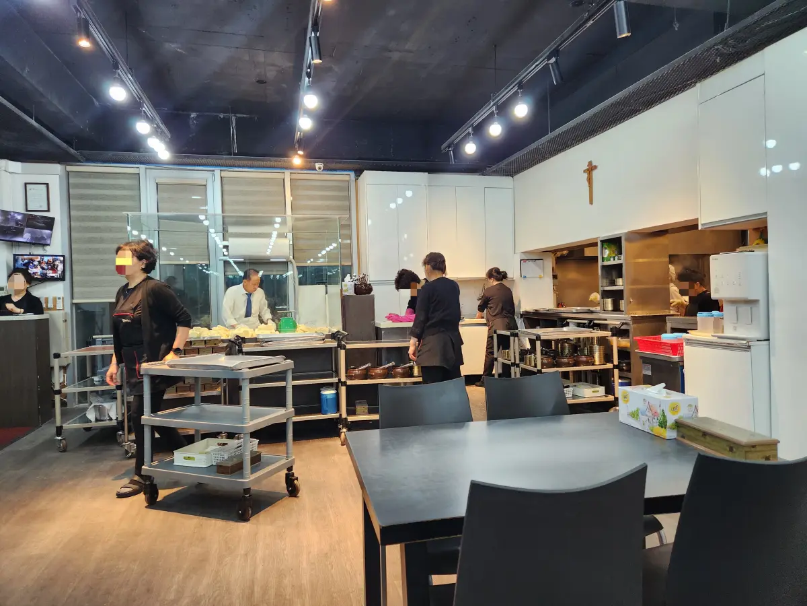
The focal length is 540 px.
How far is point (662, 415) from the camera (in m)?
1.74
